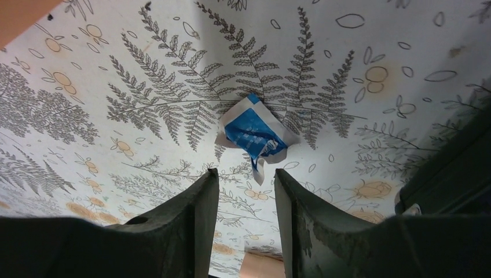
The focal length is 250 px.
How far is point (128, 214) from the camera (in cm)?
28.9
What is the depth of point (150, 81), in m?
0.143
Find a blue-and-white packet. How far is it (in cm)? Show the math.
Position in the image: (253, 131)
Endpoints: (227, 111), (280, 161)
Span in the image = sqrt((280 - 227)^2 + (161 - 111)^2) = 73 px
Actual span: about 4.4 cm
Distance from the camera = focal length * actual span / span in the image = 250 * 4.4 / 73 = 15.1 cm
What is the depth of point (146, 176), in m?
0.218
